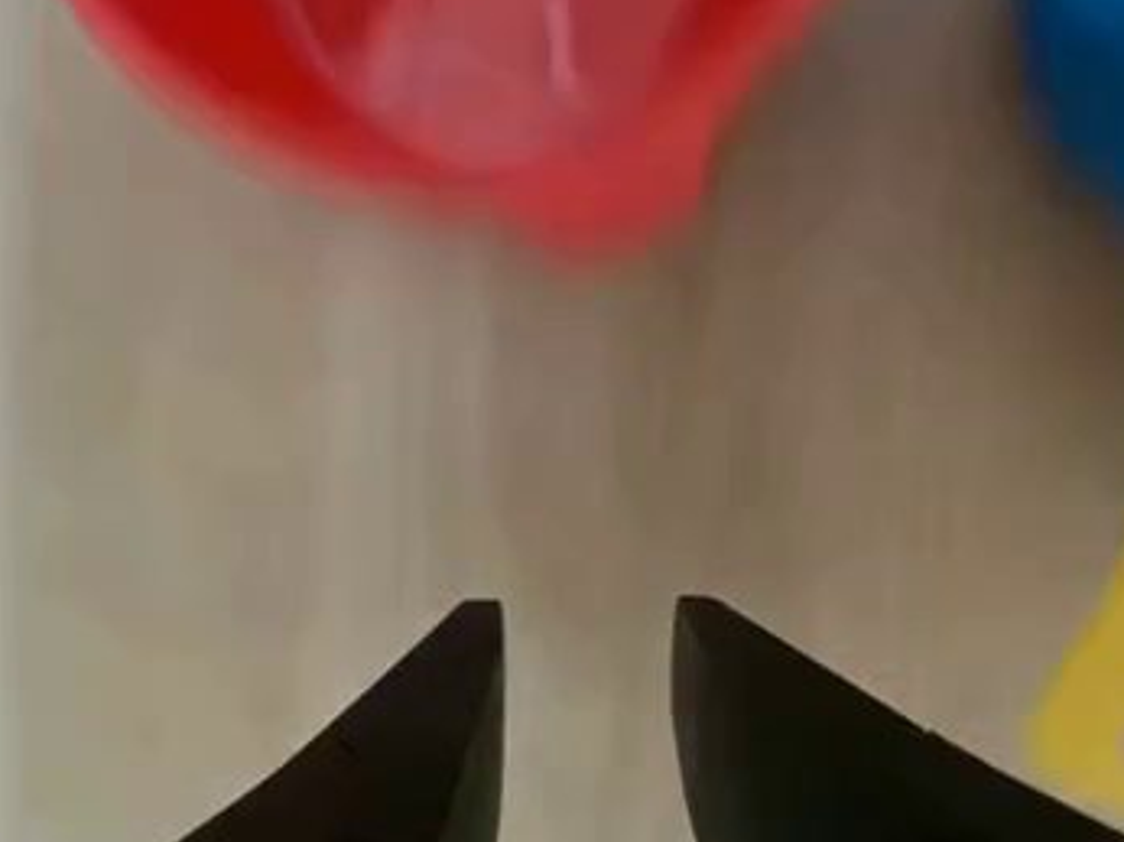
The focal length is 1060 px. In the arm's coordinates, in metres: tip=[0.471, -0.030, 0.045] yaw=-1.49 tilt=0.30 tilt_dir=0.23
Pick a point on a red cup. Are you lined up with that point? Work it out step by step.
Red cup: pixel (459, 14)
Spot straight below the gripper: (584, 595)
Error right in the picture ≈ -0.017 m
Error up in the picture ≈ 0.077 m
Picture right, in the arm's axes = (cos(yaw), sin(yaw)) = (cos(-1.49), sin(-1.49)) = (0.081, -0.997)
Picture up, in the arm's axes = (-sin(yaw), cos(yaw)) = (0.997, 0.081)
Move = error right * picture right + error up * picture up = -0.017 * (0.081, -0.997) + 0.077 * (0.997, 0.081) = (0.075, 0.023) m
Target = tip + move = (0.471, -0.030) + (0.075, 0.023) = (0.546, -0.007) m
Length of the move = sqrt(0.075^2 + 0.023^2) = 0.078 m
Lined up (within 0.02 m)? 0.078 >= 0.02, so no
